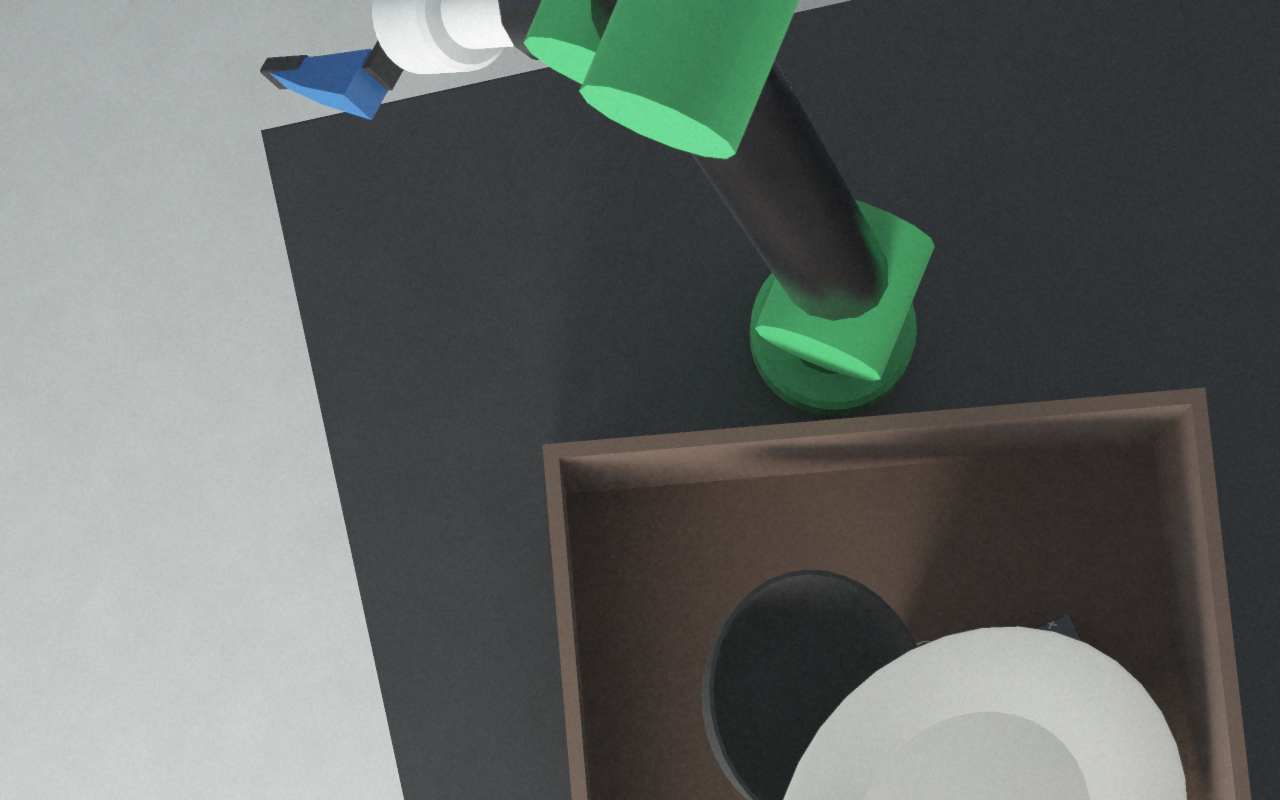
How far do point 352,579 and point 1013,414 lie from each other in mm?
1100

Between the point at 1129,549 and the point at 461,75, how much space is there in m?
1.08

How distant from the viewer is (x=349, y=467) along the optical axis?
232.2cm

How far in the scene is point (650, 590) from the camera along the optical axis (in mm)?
2306

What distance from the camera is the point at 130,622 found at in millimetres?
3129

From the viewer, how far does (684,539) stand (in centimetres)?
231.1

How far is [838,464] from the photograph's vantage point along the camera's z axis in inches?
90.10

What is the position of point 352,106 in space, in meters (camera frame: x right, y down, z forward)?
(-0.158, -0.161, 1.965)

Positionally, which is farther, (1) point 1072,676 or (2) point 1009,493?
(2) point 1009,493

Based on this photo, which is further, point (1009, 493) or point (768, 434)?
point (1009, 493)

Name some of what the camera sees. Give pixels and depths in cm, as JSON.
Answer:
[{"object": "bowl", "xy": [791, 671], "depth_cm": 219.6}]

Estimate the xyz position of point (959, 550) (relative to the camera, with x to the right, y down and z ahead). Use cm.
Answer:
(20.6, 9.7, 230.9)

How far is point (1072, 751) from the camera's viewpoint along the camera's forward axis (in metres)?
2.15

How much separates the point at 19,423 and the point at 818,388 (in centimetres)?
108.7

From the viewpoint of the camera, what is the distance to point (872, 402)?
2.31 m

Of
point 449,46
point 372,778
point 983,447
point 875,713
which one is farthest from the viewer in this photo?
point 372,778

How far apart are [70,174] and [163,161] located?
8.3 cm

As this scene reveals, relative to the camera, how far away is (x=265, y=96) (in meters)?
3.20
